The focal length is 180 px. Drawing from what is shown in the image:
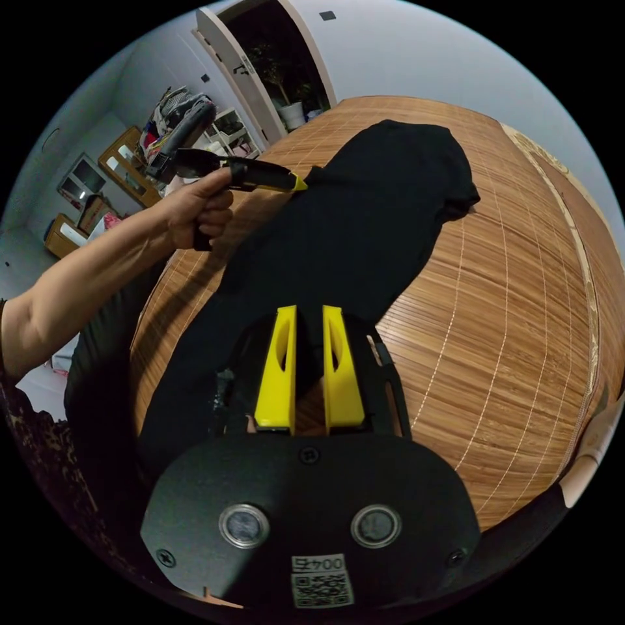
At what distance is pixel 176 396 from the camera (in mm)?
189

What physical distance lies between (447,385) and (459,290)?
90 millimetres

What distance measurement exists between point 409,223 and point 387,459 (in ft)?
0.681

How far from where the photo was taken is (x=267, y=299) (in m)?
0.190

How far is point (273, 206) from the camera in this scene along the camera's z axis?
0.853 feet

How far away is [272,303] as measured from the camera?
186 mm

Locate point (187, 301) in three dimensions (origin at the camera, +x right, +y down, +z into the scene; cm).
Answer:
(-20.1, -2.6, 24.8)

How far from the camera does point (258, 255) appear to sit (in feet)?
0.685

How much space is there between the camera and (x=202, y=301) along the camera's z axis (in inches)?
9.37

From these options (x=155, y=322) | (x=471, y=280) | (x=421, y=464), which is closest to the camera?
(x=421, y=464)

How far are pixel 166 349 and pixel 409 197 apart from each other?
0.407 meters

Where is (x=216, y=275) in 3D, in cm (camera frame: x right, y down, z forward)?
(-14.6, -6.4, 24.5)

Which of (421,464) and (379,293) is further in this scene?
(379,293)

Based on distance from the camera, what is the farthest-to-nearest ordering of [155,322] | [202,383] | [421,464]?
[155,322]
[202,383]
[421,464]

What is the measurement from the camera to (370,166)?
210mm

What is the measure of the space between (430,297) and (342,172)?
22.3cm

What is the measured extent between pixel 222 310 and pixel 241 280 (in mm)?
43

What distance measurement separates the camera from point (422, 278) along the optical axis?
0.157 m

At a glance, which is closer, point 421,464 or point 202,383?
point 421,464

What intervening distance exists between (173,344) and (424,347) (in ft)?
1.075

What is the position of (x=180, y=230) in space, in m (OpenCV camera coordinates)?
(-0.151, -0.099, 0.157)

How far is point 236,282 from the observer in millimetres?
209
